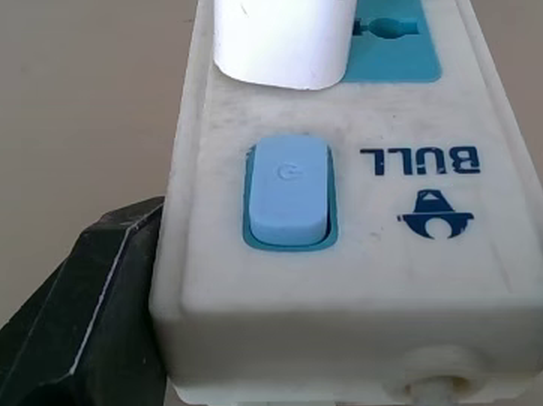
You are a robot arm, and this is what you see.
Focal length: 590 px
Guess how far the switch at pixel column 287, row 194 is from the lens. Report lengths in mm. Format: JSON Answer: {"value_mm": 80}
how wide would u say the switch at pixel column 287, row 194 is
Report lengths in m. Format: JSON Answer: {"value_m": 0.012}
